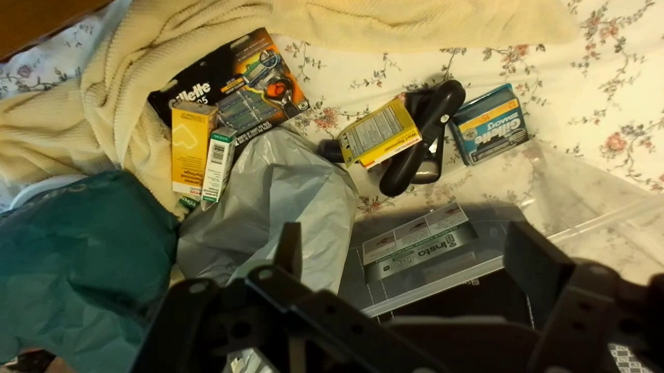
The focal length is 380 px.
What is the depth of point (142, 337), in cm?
46.9
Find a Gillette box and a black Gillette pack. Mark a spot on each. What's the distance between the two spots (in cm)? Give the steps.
Gillette box: at (490, 125), depth ≈ 55.1 cm
Black Gillette pack: at (260, 88), depth ≈ 54.1 cm
Difference in the image plane ≈ 33.5 cm
Depth difference = 55.1 - 54.1 = 1.0 cm
Total distance = √(difference in the image plane² + depth difference²) = √(33.5² + 1.0²) = 33.5 cm
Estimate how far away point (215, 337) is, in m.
0.11
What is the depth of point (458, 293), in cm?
55.7
